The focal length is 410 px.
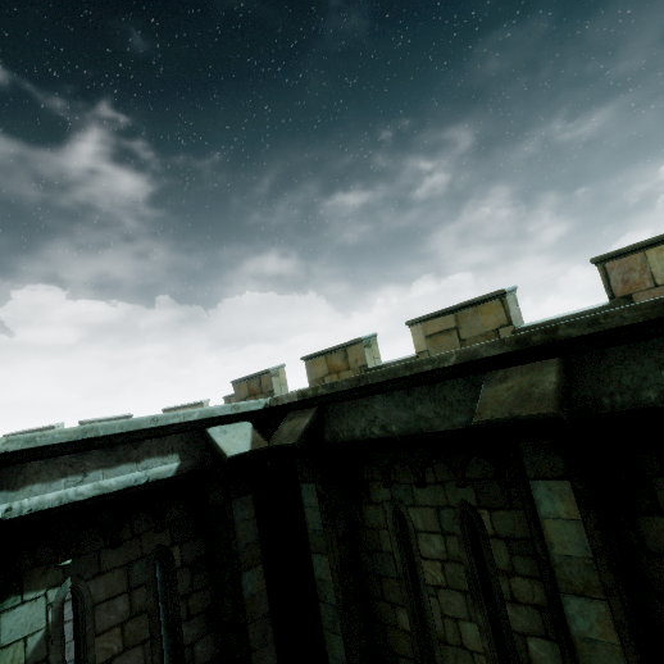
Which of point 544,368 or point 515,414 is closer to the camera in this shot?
point 515,414

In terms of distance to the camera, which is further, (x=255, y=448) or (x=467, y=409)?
(x=255, y=448)

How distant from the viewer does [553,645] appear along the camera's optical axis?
409 centimetres

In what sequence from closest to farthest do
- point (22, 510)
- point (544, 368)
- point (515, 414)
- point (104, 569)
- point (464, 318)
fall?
point (515, 414) < point (544, 368) < point (22, 510) < point (104, 569) < point (464, 318)

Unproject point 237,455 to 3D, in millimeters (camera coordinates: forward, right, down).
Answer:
(5528, -1258, 1650)

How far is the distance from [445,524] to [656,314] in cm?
315

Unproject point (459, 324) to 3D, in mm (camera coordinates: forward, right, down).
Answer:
(8488, 2628, -143)

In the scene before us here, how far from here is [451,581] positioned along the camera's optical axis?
483 centimetres

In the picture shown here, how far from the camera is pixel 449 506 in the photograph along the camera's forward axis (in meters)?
4.85

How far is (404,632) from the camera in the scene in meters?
5.31

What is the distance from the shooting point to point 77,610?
4.73m

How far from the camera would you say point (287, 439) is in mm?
5695

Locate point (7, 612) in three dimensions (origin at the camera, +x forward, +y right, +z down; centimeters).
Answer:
(426, -331, 285)

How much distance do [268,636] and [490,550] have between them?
10.7ft

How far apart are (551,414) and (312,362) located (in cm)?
870

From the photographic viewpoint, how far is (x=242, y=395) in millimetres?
14140

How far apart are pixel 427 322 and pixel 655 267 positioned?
4031mm

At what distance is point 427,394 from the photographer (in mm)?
4770

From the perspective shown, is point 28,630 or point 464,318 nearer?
point 28,630

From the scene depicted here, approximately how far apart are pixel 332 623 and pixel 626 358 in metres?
4.84

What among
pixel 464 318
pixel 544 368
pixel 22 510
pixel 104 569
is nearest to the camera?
pixel 544 368

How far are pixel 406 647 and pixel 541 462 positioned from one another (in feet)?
11.0

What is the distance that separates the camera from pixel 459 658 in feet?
15.7
